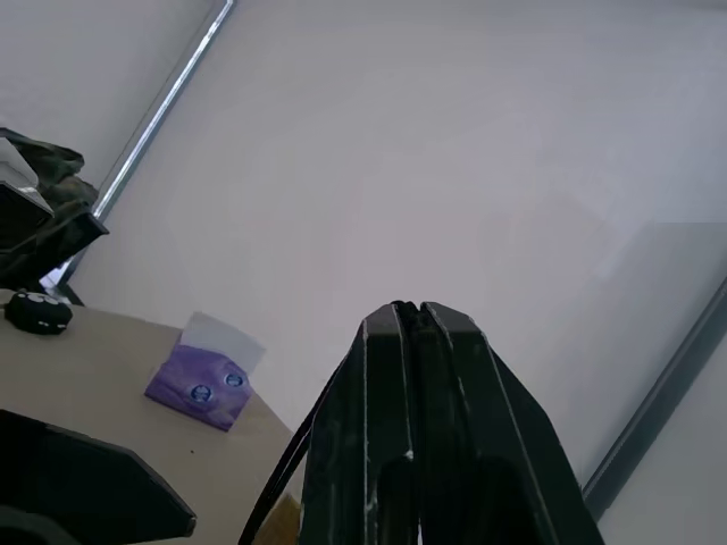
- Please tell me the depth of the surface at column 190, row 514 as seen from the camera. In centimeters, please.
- 14.4 cm
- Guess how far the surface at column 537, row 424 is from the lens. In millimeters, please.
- 64 mm
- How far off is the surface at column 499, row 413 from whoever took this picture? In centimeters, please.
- 6.3 cm
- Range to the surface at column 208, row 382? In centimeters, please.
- 49.7 cm
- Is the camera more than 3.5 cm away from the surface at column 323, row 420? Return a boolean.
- true
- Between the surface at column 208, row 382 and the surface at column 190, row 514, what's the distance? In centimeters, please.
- 37.4 cm
